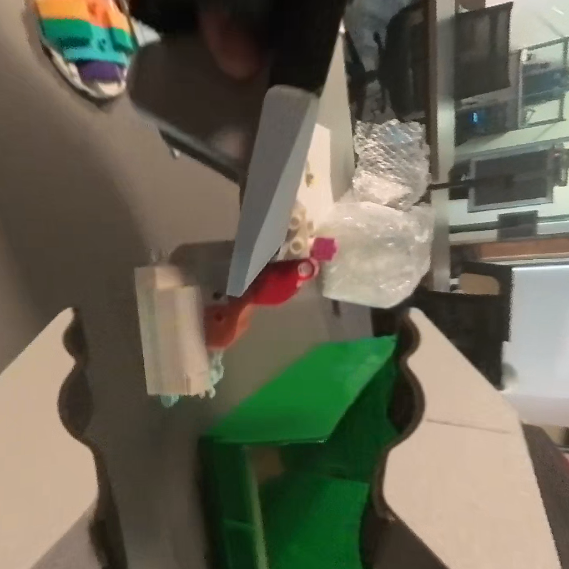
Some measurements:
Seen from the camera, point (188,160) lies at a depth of 0.330m.
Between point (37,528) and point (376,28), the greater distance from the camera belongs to point (376,28).
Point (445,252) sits 2.714m from the camera.
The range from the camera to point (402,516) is 0.067m.
